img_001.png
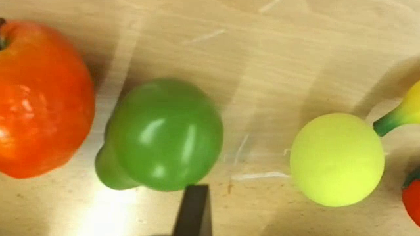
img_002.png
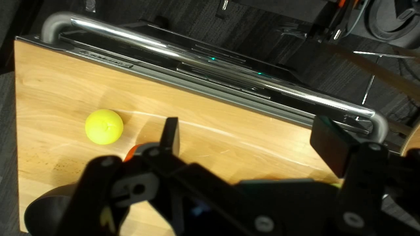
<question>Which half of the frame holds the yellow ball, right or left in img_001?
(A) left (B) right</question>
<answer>B</answer>
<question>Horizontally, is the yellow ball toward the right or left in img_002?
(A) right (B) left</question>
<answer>B</answer>
